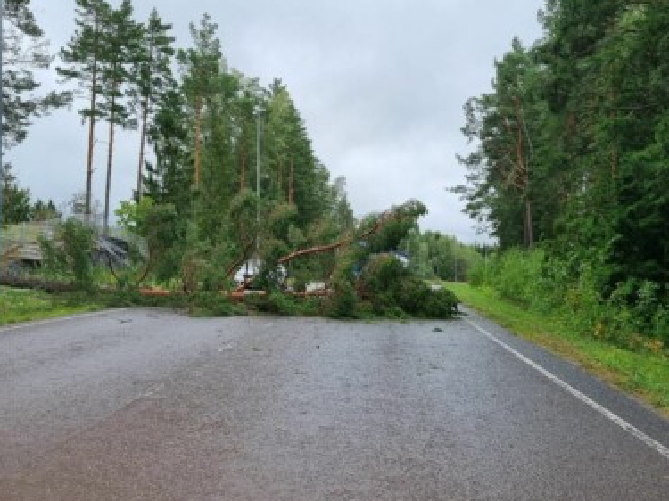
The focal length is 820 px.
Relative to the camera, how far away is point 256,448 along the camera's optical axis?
7136 millimetres

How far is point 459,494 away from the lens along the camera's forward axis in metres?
5.87

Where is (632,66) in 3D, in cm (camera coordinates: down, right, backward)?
(-532, 860, -2418)

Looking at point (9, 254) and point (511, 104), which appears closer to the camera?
point (9, 254)

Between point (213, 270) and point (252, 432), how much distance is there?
1705 cm

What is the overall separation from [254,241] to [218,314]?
9.65 ft

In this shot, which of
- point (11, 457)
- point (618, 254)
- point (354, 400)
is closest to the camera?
point (11, 457)

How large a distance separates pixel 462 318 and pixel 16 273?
47.4 ft

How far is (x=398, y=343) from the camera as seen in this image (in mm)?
16669

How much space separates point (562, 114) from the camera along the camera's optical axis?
3812 centimetres

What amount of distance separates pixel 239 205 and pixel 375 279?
512cm

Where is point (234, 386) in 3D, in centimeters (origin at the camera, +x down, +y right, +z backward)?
(173, -128, -1052)

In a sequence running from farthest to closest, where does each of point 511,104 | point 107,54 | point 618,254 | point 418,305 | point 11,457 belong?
1. point 511,104
2. point 107,54
3. point 618,254
4. point 418,305
5. point 11,457

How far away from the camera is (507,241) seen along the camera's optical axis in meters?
68.8

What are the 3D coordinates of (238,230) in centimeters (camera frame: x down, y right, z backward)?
(-62, -303, -2580)

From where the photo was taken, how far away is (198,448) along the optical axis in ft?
23.1

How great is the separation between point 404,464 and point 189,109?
201 feet

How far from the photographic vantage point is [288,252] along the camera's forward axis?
24.9 m

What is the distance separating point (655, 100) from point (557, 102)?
38.9 ft

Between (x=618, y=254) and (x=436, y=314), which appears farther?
(x=618, y=254)

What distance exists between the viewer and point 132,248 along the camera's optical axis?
26.2 m

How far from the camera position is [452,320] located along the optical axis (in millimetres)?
24220

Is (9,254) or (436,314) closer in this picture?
(436,314)
